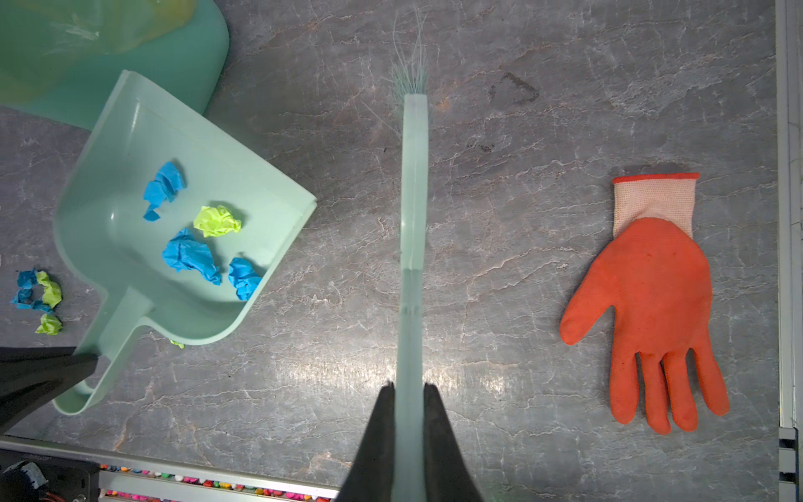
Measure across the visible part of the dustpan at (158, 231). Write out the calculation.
Actual size ≈ 17.0 cm
Endpoints: (81, 353), (223, 132)
Apparent size = √((223 − 81)² + (353 − 132)²) = 263 px
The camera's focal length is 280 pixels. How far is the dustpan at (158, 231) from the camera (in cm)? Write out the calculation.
Distance = focal length × actual size / apparent size = 280 × 17.0 / 263 = 18.1 cm
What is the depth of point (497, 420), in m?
0.291
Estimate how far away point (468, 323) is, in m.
0.298
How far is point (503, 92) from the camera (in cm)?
29.7
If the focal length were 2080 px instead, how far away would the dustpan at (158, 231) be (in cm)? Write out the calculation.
Distance = focal length × actual size / apparent size = 2080 × 17.0 / 263 = 134.4 cm
